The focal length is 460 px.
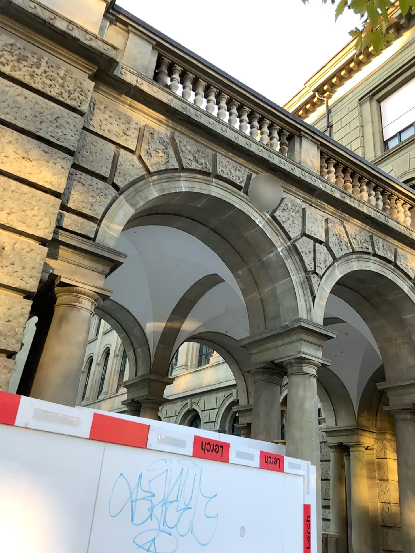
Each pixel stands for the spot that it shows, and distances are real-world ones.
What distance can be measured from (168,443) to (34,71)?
12.2 ft

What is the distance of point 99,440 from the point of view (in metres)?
2.74

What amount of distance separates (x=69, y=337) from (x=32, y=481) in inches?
76.0

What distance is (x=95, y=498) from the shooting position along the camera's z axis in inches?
104

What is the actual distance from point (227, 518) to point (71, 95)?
13.8 ft

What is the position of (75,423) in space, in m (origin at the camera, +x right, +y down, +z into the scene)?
(-0.74, 0.86, 2.59)

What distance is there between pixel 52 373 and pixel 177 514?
1.60 meters

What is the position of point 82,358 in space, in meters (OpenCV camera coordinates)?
(-1.13, 0.80, 4.19)

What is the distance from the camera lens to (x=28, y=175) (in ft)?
13.6

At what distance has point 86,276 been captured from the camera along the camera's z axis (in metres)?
4.35

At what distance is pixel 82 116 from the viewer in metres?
4.76

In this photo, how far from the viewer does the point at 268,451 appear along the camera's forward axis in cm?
427

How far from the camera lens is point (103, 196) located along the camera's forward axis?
4805 millimetres

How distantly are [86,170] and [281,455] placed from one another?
3438mm

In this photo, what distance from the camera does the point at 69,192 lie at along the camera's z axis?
14.5ft

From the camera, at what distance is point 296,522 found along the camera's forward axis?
15.1 ft

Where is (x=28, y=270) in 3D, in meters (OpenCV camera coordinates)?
(-1.51, -0.01, 3.90)
